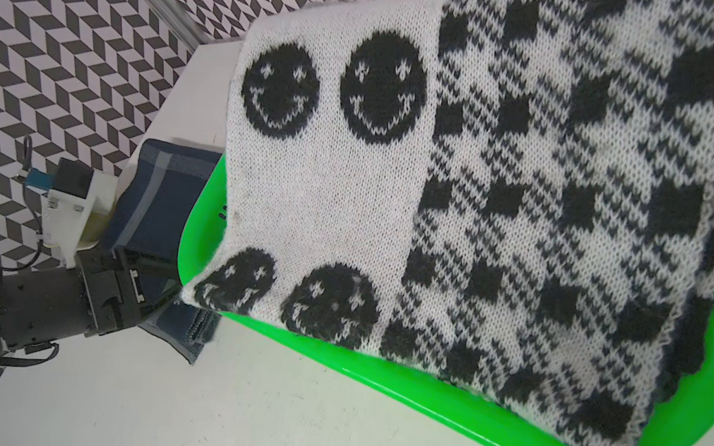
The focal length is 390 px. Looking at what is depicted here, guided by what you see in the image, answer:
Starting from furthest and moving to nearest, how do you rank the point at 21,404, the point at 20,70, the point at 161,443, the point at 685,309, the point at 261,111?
the point at 20,70, the point at 21,404, the point at 161,443, the point at 261,111, the point at 685,309

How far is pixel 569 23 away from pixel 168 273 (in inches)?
13.59

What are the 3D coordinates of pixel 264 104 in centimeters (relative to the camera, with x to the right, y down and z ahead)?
(-6.7, -7.8, 29.1)

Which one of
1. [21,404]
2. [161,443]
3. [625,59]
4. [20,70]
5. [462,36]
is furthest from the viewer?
[20,70]

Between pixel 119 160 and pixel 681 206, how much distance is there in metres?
0.791

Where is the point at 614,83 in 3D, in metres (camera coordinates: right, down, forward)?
(0.120, -0.060, 0.193)

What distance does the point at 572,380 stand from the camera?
17.4 centimetres

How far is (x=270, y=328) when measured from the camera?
248 millimetres

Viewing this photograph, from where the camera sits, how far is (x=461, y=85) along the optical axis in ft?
0.760

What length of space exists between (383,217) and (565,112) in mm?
108

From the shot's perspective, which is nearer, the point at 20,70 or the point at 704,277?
the point at 704,277

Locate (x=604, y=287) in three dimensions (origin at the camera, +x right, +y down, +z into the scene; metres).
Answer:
(0.114, 0.028, 0.182)

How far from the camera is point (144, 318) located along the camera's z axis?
0.334 m

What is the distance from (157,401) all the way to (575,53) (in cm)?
43.5

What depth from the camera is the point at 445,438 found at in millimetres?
264

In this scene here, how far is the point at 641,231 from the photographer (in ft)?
0.578

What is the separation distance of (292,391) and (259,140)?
0.640 feet

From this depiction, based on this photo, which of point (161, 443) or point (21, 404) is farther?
point (21, 404)

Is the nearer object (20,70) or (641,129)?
(641,129)

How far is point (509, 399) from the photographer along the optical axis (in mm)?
180

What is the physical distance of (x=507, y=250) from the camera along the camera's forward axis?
0.210 meters

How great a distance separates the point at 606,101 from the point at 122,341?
0.501m

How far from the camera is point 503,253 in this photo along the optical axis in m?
0.211
